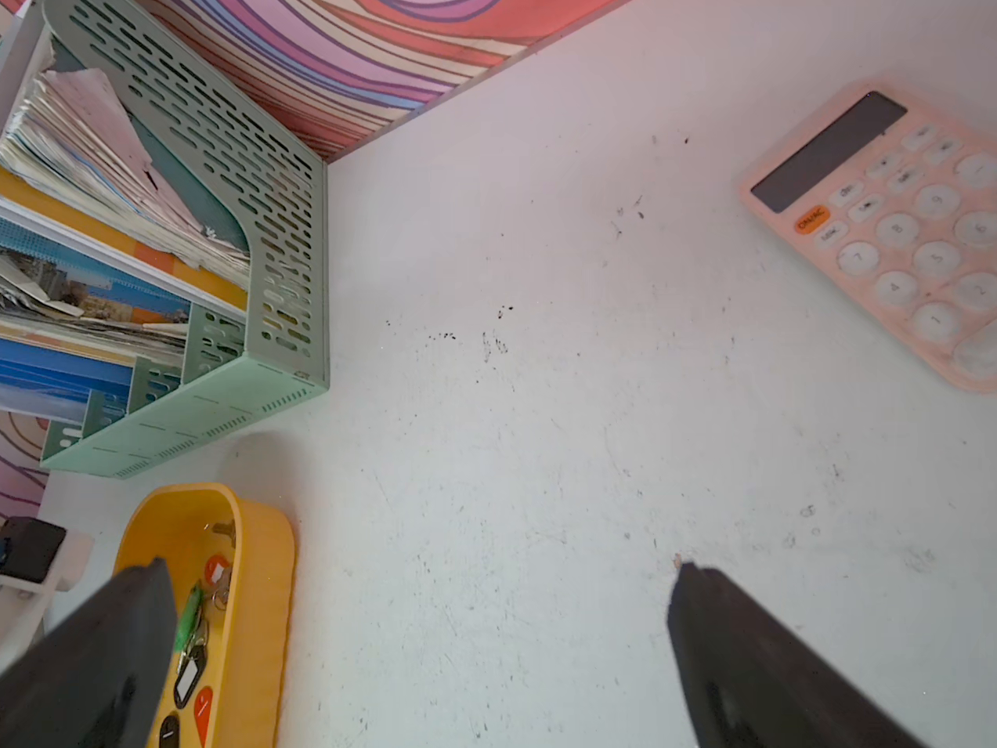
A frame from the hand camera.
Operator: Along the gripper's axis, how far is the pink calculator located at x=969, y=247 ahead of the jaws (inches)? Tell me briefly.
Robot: Approx. 6.6 inches.
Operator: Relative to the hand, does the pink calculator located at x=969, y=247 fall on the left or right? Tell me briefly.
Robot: That's right.
